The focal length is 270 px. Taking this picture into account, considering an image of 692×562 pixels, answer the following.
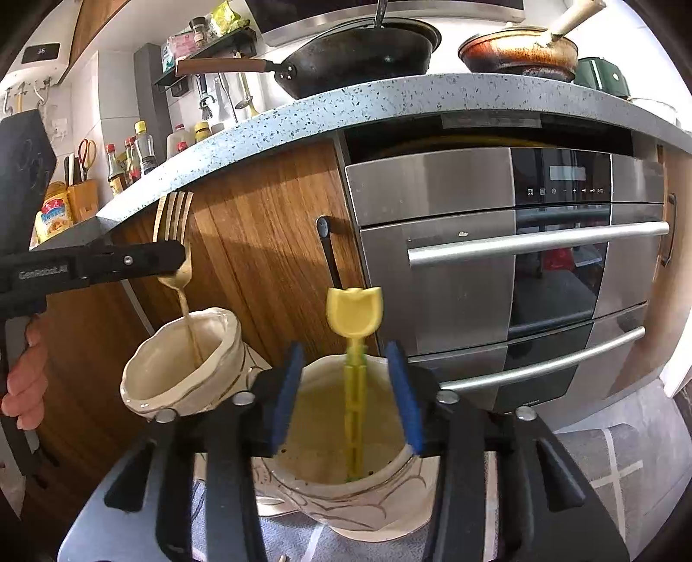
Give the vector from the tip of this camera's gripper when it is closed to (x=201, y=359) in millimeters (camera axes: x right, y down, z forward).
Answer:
(-93, 13, 22)

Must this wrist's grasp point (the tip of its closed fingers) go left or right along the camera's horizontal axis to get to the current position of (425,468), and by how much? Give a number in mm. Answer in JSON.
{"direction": "right", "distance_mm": 37}

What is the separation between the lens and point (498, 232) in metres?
0.282

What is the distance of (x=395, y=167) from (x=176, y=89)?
0.993 m

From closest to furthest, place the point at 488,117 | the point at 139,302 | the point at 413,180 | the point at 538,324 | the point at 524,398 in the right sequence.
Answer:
1. the point at 413,180
2. the point at 488,117
3. the point at 538,324
4. the point at 524,398
5. the point at 139,302

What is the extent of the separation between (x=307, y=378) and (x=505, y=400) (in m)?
0.463

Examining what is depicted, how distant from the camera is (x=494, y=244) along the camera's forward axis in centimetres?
24.9

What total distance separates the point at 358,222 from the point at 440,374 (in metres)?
0.268

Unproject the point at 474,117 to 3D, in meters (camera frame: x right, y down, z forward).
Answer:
(0.196, -0.247, 0.304)

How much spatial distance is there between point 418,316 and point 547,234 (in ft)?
0.667

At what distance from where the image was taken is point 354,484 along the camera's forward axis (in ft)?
0.251

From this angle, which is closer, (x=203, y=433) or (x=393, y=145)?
(x=203, y=433)

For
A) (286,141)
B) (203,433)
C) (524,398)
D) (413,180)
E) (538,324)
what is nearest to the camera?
(203,433)

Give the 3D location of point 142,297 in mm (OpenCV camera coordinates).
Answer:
(-398, 27, 422)

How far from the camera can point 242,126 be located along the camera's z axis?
0.785ft

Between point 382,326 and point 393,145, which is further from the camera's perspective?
point 382,326

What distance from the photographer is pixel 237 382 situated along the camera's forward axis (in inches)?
4.49

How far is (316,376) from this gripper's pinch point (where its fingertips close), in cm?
2.1

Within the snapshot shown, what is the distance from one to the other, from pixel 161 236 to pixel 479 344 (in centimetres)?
41.2

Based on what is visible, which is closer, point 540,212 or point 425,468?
point 425,468

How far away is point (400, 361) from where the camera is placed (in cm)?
10.4

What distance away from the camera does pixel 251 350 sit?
0.148 m

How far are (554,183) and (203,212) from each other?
1.527ft

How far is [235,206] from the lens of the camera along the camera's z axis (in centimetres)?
31.3

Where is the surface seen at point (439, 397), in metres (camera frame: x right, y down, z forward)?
(0.032, 0.037, 0.078)

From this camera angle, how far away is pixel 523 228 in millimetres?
273

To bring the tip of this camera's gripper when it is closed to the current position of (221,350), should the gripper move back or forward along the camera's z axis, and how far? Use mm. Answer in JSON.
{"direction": "back", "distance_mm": 20}
